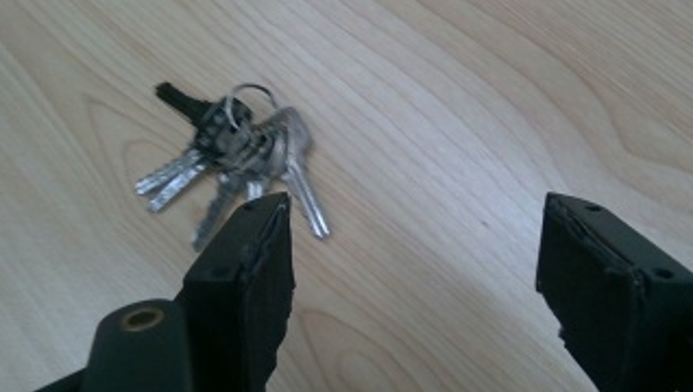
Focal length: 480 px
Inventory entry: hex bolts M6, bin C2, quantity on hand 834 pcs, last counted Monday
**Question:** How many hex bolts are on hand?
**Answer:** 834 pcs

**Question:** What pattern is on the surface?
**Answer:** Pale wood grain

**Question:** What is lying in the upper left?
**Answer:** It is a bunch of keys on a metal ring.

**Question:** What's the depth to pixel <149, 284>? Measure in metres.
**Answer:** 0.179

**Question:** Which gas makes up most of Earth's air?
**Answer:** Nitrogen

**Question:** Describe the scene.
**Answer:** A bunch of metal keys, one with a black head, lies on a light wood-grain surface. Two black gripper fingers reach in from the lower left and lower right. The rest of the surface is mostly bare.

